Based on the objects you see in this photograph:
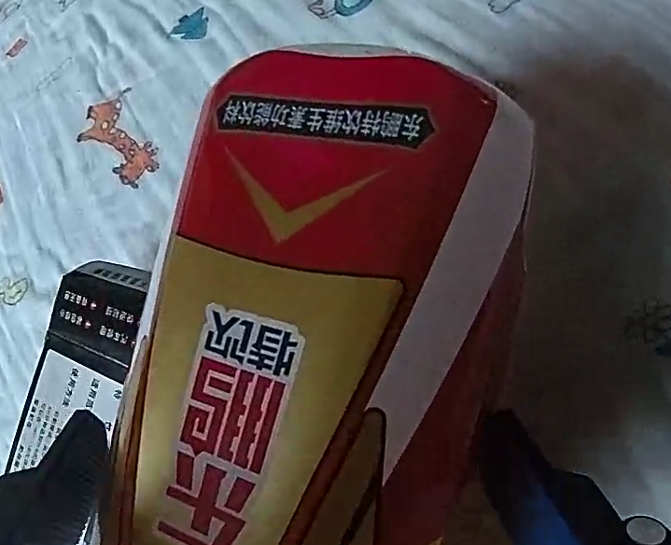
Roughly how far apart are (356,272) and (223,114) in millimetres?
38

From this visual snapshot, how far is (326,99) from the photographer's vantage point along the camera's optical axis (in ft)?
0.289

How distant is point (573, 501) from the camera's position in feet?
0.273

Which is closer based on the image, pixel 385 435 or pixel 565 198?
pixel 385 435

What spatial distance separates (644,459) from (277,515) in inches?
3.52

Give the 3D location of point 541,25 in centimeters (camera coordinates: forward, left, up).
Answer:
(15.3, -6.3, 7.3)

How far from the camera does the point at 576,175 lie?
0.138 m

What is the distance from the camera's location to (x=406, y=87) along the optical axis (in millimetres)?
84

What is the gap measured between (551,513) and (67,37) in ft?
0.872

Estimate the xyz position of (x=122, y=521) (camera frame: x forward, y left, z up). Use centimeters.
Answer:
(8.1, 3.3, -4.0)

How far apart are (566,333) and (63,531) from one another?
0.115 metres

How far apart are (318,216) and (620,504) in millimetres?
96

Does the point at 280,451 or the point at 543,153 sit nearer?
the point at 280,451

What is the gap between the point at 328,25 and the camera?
0.179m

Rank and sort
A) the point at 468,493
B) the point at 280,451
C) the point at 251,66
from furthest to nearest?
1. the point at 468,493
2. the point at 251,66
3. the point at 280,451

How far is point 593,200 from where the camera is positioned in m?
0.135

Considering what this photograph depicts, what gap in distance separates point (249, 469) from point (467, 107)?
6.1cm

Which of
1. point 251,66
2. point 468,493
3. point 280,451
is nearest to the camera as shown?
point 280,451

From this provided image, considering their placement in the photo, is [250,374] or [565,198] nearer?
[250,374]

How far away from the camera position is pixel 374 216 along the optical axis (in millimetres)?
80

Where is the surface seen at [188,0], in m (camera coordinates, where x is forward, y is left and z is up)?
(0.209, 0.058, 0.110)

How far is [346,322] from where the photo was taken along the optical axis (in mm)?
77

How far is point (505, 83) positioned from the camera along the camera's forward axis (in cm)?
15.1
